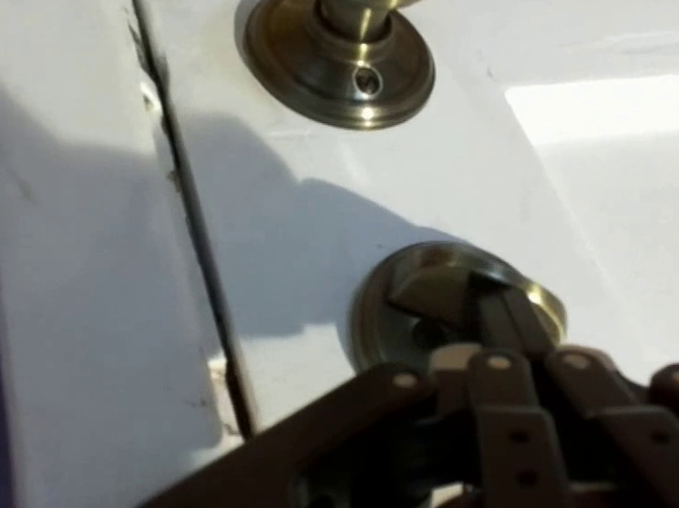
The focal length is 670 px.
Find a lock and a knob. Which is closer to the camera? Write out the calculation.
Lock: pixel (413, 299), depth ≈ 18.2 cm
Knob: pixel (335, 53), depth ≈ 22.1 cm
Depths: 18.2 < 22.1
Closer: lock
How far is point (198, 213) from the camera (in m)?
0.191
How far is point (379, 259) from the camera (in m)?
0.199
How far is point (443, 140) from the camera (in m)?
0.233
